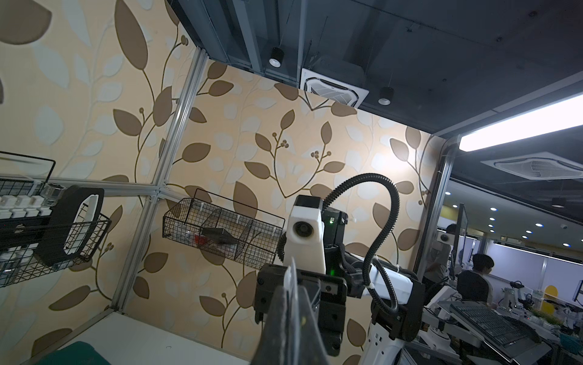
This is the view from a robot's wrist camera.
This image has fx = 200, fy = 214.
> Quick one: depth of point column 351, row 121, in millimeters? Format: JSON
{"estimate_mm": 806}
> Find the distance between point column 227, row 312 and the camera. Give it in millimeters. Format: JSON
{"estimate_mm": 780}
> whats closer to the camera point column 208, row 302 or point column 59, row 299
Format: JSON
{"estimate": "point column 59, row 299"}
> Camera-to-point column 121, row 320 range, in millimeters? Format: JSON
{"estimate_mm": 681}
